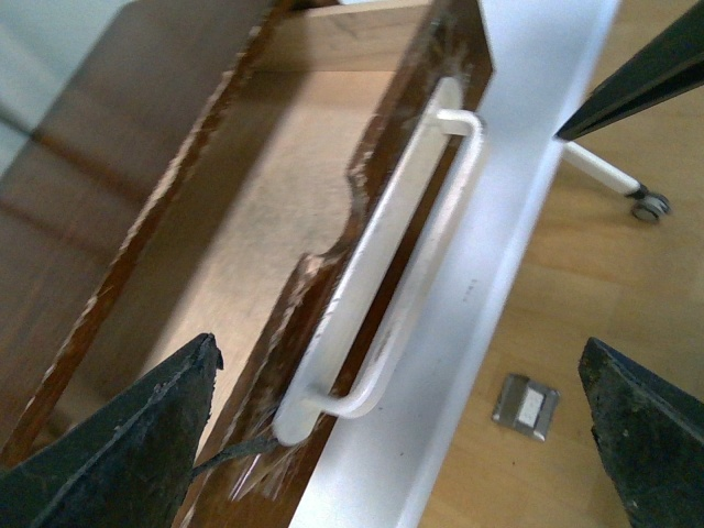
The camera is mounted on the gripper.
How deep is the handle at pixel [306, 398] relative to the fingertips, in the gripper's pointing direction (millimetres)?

57 millimetres.

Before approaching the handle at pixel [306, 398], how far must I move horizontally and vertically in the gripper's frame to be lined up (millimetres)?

30 millimetres to the left, 75 millimetres down.

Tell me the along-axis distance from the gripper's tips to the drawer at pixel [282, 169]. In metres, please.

0.237 metres.

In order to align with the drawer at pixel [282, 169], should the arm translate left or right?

Left.

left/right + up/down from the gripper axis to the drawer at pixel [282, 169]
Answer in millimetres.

61 millimetres to the left, 31 millimetres down.

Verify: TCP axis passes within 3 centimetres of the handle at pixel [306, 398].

No.

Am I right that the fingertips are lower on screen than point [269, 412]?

No.

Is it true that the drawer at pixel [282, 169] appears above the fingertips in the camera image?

Yes.

